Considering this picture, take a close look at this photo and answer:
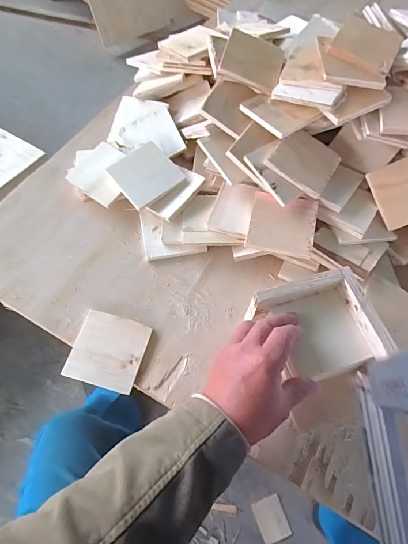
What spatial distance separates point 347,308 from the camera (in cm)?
44.7

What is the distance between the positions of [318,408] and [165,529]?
0.225 m

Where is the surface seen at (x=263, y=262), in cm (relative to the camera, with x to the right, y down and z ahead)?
(9.0, -1.5, 54.8)

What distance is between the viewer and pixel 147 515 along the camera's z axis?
290 mm

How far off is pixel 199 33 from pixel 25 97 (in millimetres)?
1634

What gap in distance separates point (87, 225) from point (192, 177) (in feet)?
0.608

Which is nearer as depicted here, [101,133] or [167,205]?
[167,205]

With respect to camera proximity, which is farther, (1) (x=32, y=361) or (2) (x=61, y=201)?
(1) (x=32, y=361)

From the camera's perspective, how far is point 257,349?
366 mm

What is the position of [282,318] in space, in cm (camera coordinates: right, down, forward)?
(8.9, 5.3, 40.9)

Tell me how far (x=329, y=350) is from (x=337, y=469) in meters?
0.139

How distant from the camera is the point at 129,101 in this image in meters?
0.668

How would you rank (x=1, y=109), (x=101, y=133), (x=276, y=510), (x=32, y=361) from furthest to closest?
(x=1, y=109) → (x=32, y=361) → (x=276, y=510) → (x=101, y=133)

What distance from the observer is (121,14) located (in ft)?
6.589

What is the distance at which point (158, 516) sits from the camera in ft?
0.964

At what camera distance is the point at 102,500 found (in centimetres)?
29.8

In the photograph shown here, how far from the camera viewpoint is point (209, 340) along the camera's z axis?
1.598ft

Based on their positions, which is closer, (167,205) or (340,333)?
(340,333)

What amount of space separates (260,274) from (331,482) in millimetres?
276

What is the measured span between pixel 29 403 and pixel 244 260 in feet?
2.768

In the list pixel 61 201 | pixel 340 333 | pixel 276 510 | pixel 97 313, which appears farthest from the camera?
pixel 276 510

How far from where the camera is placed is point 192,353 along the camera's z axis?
1.572ft

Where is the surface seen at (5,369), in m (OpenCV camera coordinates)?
(-0.636, 0.313, 1.152)
